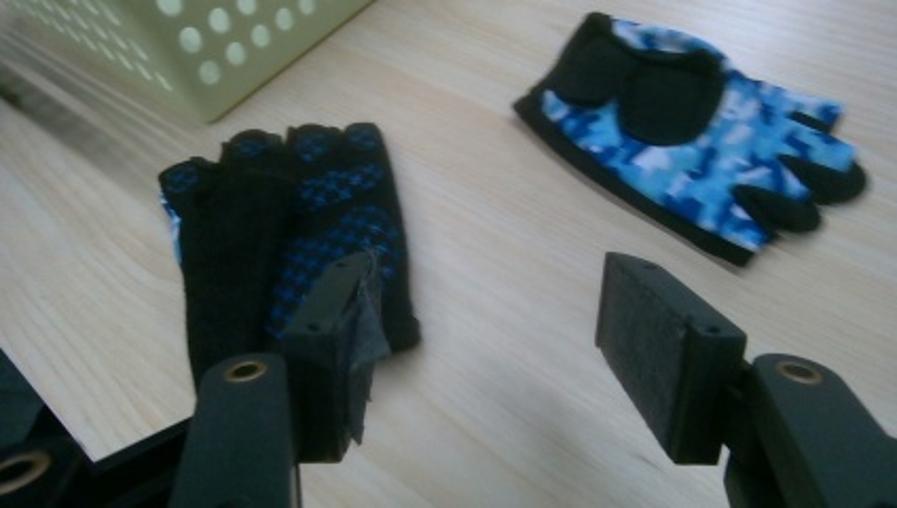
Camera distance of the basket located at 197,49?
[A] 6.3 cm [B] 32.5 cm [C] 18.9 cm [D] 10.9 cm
[C] 18.9 cm
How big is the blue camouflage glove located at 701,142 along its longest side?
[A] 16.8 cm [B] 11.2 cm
[B] 11.2 cm
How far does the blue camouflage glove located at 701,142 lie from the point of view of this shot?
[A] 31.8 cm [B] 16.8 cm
[B] 16.8 cm
